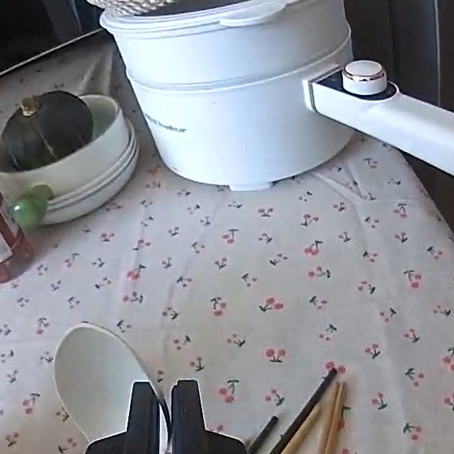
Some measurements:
<question>Is the squash near (49, 127) less wide than 2.2 inches? Answer yes or no.</question>
<answer>no</answer>
<question>The location of the bowl near (93, 161): how do I move the squash near (49, 127) there, using the camera's left/right, up/down and forward/back?</question>
<answer>1.8 inches to the right, 1.5 inches down and 0.3 inches back</answer>
